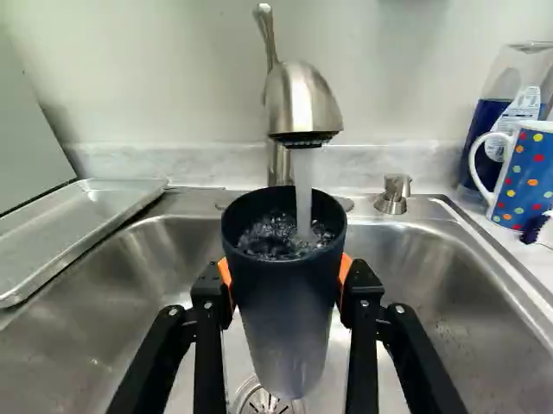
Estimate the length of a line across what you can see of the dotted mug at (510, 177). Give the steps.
Actual span ≈ 13.4 cm
Opposite edges: (510, 135), (510, 228)
Apparent span = 228 - 135 = 93 px
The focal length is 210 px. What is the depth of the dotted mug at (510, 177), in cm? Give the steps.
Distance from the camera = focal length * actual span / apparent span = 210 * 13.4 / 93 = 30.3 cm
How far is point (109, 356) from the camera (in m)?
0.318
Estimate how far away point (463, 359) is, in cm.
27.4
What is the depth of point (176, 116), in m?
0.435
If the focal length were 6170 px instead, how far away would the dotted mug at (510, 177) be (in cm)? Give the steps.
Distance from the camera = focal length * actual span / apparent span = 6170 * 13.4 / 93 = 889.0 cm
